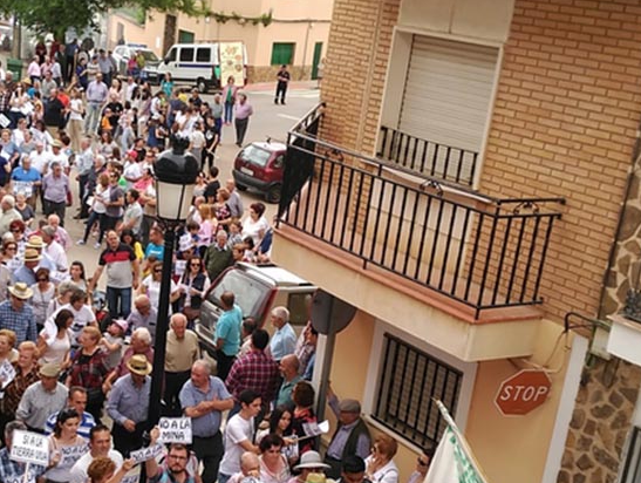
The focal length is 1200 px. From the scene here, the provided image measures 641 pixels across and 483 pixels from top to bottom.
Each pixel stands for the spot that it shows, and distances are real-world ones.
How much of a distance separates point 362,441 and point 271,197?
15957mm

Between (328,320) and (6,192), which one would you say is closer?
(328,320)

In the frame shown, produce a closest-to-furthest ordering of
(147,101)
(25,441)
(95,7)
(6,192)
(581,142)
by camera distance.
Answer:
(25,441) < (581,142) < (6,192) < (147,101) < (95,7)

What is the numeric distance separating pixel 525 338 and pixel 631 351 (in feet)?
5.01

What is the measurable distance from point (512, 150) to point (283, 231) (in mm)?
2453

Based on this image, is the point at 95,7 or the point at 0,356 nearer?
the point at 0,356

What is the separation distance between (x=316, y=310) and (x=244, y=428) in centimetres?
225

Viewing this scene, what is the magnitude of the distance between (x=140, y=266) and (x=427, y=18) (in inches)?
221

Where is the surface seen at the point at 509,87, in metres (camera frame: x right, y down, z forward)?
(1.69, -1.38, 11.25)

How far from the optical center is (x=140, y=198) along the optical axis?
19.9 meters

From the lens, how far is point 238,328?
14.3 metres

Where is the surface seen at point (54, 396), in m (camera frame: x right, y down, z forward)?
(-2.37, 1.38, 10.52)

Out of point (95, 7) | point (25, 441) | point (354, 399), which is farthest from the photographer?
point (95, 7)

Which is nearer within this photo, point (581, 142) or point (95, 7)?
point (581, 142)

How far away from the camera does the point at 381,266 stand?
11139mm

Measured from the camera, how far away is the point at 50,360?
1166 cm

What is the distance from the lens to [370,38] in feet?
42.5

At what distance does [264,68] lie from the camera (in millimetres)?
56453

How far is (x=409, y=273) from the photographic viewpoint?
11.2 meters

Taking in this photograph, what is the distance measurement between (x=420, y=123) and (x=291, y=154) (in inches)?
54.4

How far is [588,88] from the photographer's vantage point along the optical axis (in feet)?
34.1

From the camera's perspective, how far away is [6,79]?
1310 inches

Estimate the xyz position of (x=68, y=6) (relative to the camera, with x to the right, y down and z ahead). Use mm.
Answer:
(-9242, -8587, 44335)
